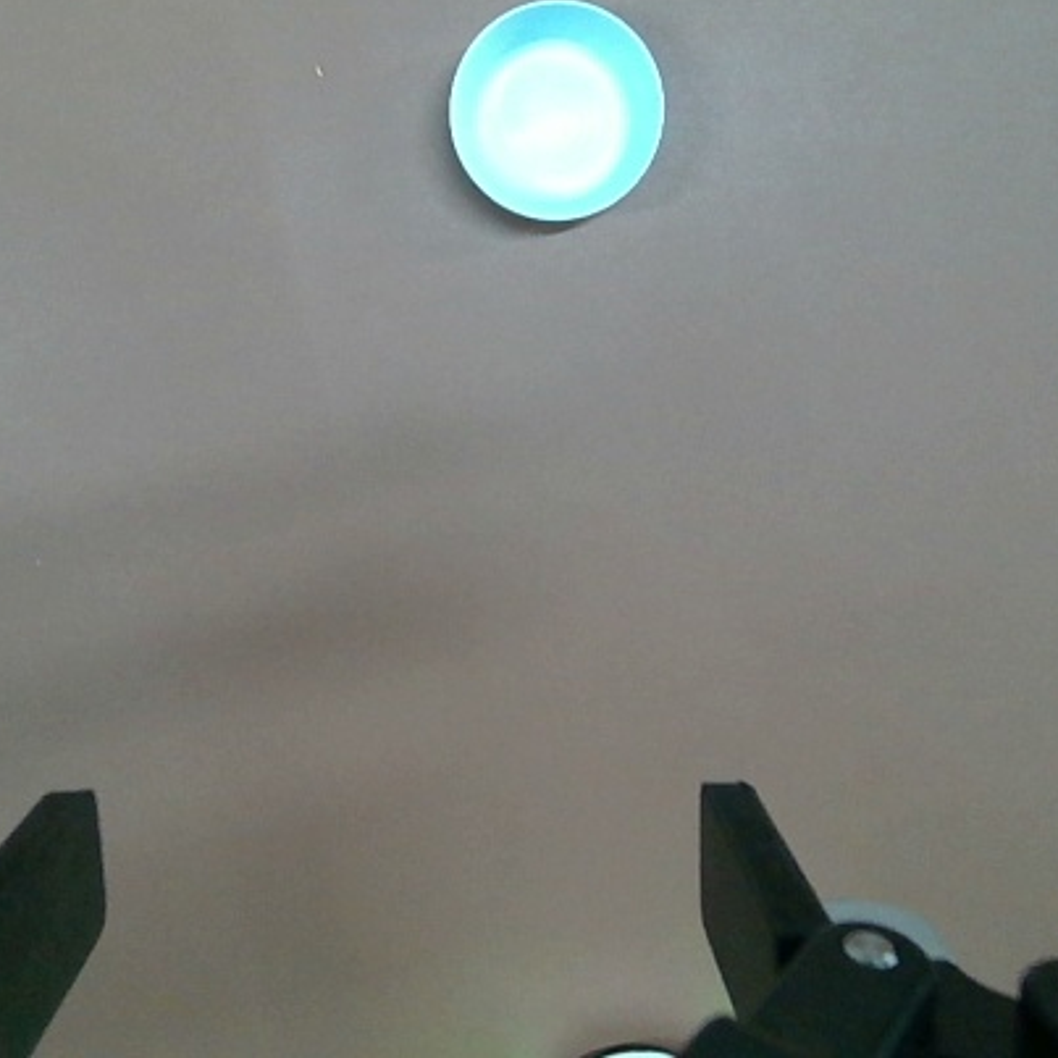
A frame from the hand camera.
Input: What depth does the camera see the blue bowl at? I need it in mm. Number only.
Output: 602
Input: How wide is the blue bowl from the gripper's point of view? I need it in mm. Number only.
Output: 122
